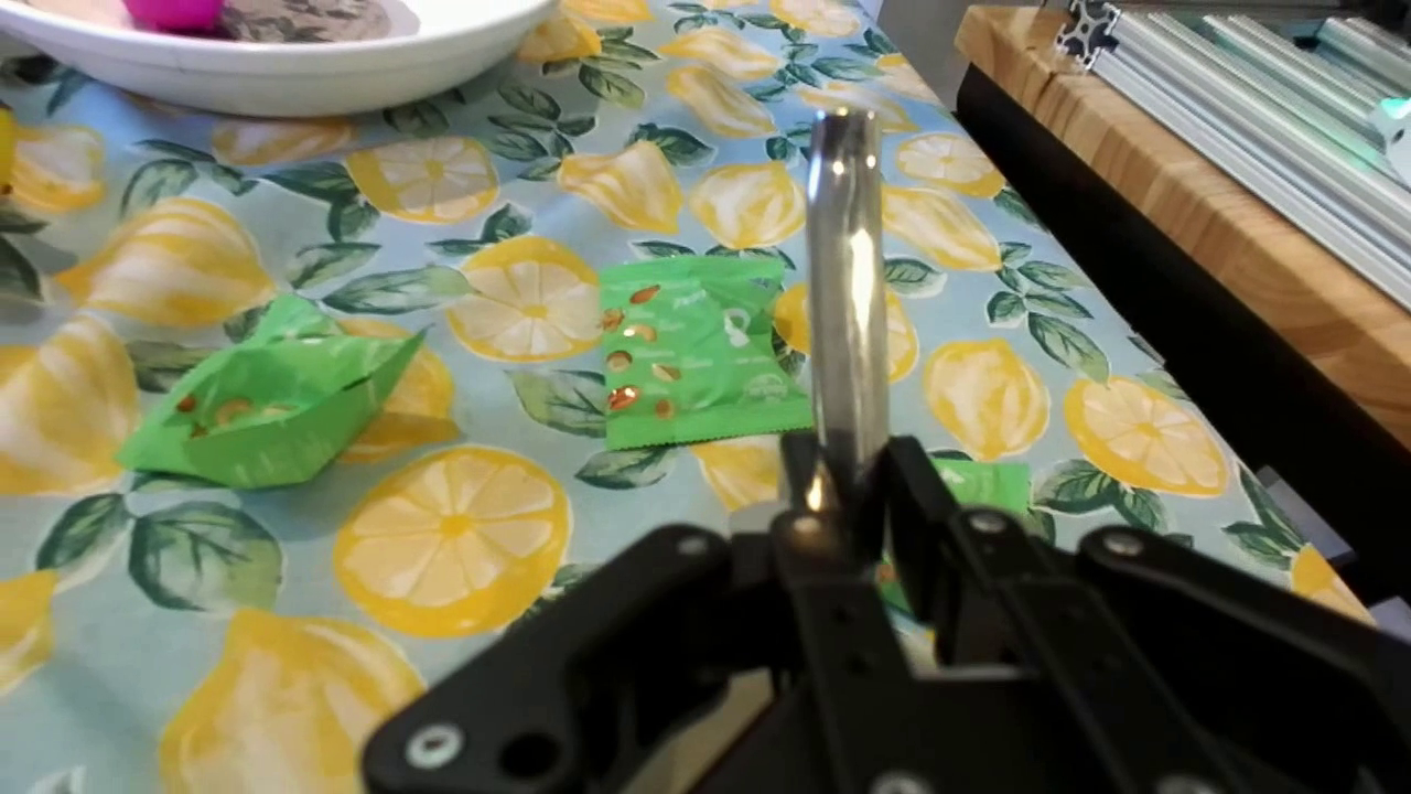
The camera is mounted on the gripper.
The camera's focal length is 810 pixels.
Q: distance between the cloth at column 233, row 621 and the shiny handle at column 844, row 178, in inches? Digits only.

8.9

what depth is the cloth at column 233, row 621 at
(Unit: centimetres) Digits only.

25.1

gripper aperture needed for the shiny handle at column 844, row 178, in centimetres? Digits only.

1.5

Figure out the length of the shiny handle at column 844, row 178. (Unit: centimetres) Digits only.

7.8

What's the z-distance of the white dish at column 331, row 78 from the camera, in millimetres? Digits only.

371

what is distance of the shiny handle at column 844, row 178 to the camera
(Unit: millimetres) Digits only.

160

